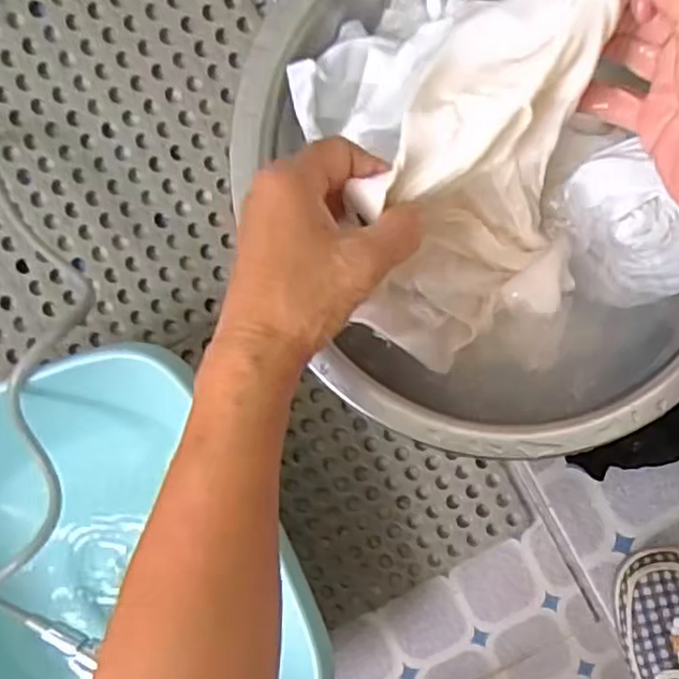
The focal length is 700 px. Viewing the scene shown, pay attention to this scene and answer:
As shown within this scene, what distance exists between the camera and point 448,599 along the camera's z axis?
0.602 meters

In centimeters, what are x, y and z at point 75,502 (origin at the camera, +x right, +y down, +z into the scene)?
(-19.6, 13.5, 58.7)

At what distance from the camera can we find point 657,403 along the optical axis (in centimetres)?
40.5

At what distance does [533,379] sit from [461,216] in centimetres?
10.5

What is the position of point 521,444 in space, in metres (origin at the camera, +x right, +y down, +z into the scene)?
(0.114, 0.065, 0.418)

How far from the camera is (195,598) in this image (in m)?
0.282

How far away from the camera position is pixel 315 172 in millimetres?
372

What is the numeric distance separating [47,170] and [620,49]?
495 millimetres

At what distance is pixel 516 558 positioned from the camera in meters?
0.598

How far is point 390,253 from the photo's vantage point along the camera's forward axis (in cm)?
36.5

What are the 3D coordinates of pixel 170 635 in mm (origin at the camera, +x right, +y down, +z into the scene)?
(-65, 117, 274)

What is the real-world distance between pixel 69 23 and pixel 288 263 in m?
0.460

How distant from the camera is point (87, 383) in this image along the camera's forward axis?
58.0 centimetres

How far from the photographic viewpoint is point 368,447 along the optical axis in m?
0.632

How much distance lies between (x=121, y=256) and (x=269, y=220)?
0.369 m

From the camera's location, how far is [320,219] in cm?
35.9

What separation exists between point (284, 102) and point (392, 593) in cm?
39.0

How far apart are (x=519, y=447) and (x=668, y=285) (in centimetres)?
15.0
